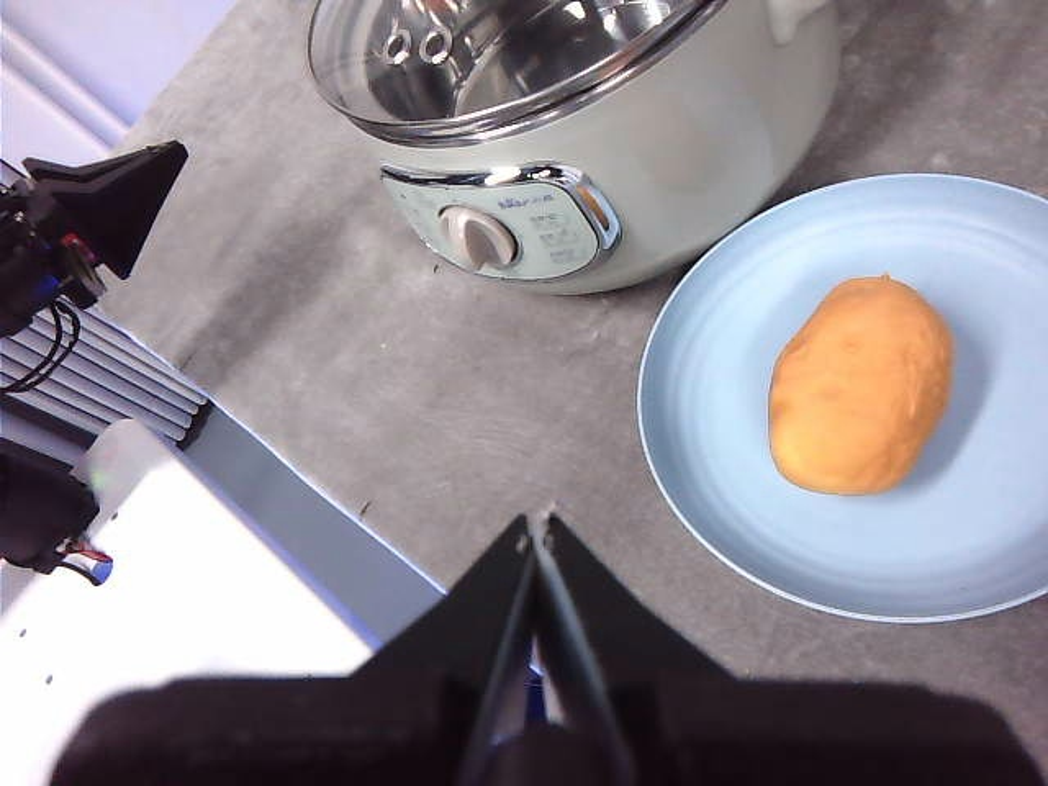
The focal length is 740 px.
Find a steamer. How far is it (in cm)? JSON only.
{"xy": [655, 180], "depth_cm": 32.1}
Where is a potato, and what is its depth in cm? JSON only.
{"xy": [863, 383], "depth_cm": 26.9}
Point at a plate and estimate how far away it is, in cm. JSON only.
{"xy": [737, 313], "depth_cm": 36.1}
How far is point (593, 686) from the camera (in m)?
0.080
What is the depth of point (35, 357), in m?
1.405
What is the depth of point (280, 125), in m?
0.635
